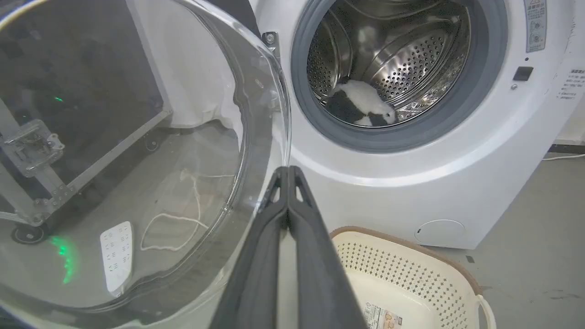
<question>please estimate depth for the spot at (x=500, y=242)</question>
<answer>approx. 60.8 centimeters</answer>
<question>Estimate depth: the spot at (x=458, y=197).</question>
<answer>approx. 47.6 centimeters</answer>
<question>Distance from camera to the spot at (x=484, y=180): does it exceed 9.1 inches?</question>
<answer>yep</answer>
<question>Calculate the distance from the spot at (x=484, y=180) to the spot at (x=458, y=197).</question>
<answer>approx. 6.2 centimeters</answer>
